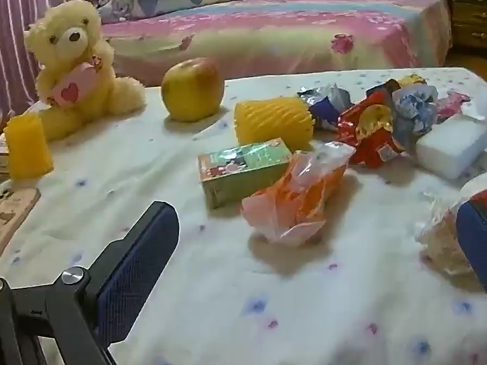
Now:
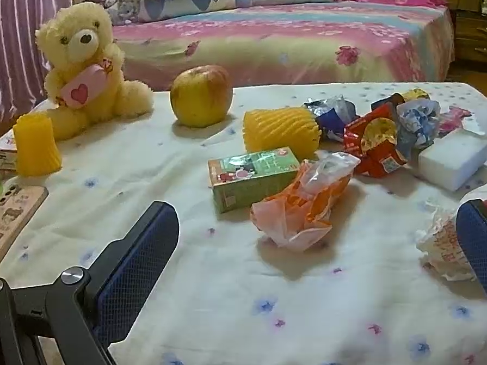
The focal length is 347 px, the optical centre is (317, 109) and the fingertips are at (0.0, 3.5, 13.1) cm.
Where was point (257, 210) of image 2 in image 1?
[247, 205]
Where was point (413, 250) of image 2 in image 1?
[412, 243]
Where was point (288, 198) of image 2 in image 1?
[279, 192]
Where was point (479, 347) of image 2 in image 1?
[483, 345]
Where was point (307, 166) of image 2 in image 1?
[298, 158]
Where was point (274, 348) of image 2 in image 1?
[267, 350]
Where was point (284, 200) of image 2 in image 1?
[275, 194]
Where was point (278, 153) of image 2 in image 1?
[270, 144]
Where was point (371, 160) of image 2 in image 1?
[367, 149]
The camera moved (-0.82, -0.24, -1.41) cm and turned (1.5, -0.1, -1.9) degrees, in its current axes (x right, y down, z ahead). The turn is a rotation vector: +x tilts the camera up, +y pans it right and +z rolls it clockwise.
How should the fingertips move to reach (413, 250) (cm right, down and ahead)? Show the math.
Match in image 1: (412, 243)
Lens distortion: too large to triangulate
Depth by eye ~ 27.5 cm
Right of the camera ~ 8.3 cm
Down from the camera ~ 12.2 cm
From the fingertips = (right, down, depth) - fingertips = (8.3, 12.2, 27.5) - (0.0, 3.5, 13.1) = (8.3, 8.7, 14.4) cm
Between the fingers? no
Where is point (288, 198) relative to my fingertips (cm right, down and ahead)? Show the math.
Match in image 1: (279, 192)
Lens distortion: small
Without the rotation = (279, 192) rotated by (-1.5, 0.1, 1.9) degrees = (276, 200)
Disparity in x = 276 - 288 = -12 px
Pixels from centre = 276 - 317 = -41 px
Depth = (focal length * move right - pixels from centre * move ahead) / disparity = (347 * (-0.82) - (-41) * (-1.41)) / (-12) = (-284.54 - 57.81) / (-12) = -342.35 / (-12) = 28.5 cm
Right of the camera ~ -2.4 cm
Down from the camera ~ 7.5 cm
From the fingertips = (right, down, depth) - fingertips = (-2.4, 7.5, 28.5) - (0.0, 3.5, 13.1) = (-2.4, 4.0, 15.4) cm
Between the fingers? no
